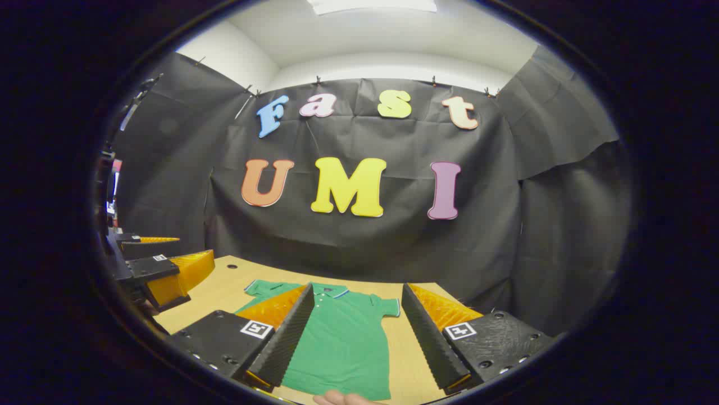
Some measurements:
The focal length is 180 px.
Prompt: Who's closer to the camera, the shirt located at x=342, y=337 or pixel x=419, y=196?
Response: It's the shirt located at x=342, y=337.

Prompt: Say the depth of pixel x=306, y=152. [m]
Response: Roughly 0.90 meters from the viewpoint.

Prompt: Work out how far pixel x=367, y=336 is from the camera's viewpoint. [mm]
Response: Around 370 millimeters.

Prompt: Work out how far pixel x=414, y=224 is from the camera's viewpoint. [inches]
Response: The camera is 31 inches from pixel x=414, y=224.

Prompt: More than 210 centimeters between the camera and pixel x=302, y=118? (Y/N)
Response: N

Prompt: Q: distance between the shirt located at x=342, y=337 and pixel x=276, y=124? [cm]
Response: It comes to 127 centimeters.

